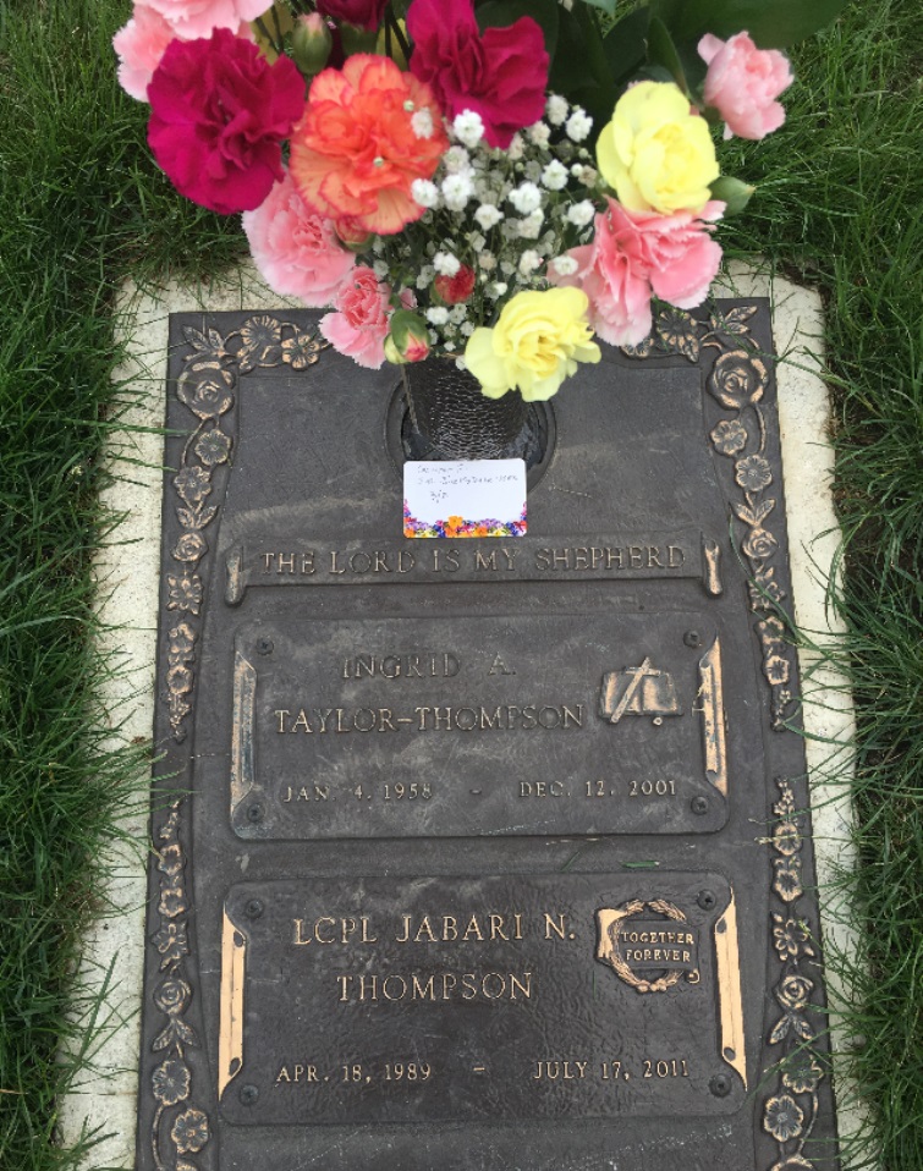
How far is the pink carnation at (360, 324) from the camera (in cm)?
60.8
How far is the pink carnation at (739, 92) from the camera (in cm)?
53.4
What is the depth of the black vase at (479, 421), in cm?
76.5
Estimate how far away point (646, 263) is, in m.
0.521
